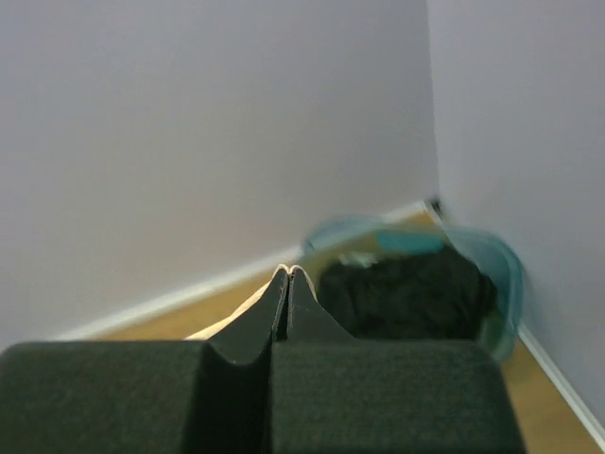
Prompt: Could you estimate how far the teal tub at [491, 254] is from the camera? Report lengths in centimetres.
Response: ~59.9cm.

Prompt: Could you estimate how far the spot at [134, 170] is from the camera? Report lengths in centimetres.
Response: ~62.5cm.

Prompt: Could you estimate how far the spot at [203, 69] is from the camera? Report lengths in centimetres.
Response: ~54.6cm.

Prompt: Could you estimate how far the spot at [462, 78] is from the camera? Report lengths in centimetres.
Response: ~53.4cm.

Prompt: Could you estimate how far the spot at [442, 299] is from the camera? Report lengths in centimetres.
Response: ~57.3cm.

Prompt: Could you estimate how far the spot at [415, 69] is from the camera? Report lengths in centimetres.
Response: ~61.2cm.

